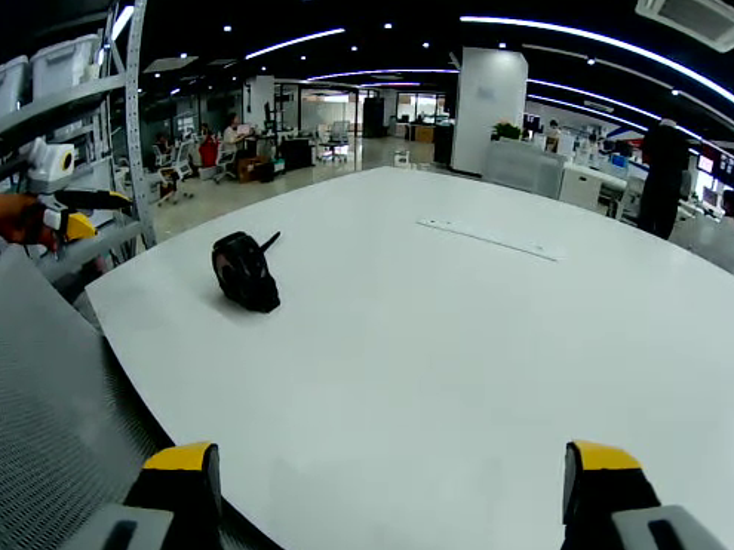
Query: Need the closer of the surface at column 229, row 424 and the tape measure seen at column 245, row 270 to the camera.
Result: The surface at column 229, row 424.
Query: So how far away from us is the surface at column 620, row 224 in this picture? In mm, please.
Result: 814 millimeters.
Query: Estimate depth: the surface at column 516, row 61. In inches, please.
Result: 161.2 inches.
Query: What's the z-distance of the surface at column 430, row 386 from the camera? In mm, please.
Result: 271 millimeters.
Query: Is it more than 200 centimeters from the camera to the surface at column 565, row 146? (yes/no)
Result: Yes.
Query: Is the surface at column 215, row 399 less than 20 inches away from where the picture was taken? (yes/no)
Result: Yes.
